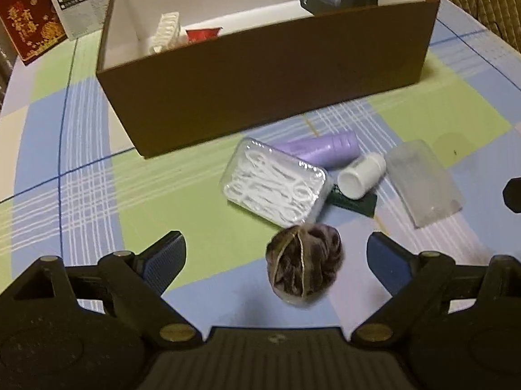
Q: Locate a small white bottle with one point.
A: (x=362, y=174)
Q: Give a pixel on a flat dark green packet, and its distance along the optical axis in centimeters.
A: (x=352, y=202), 28 cm
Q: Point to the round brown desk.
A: Can't see any round brown desk.
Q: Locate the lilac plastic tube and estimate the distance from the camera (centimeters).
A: (x=327, y=148), 30 cm
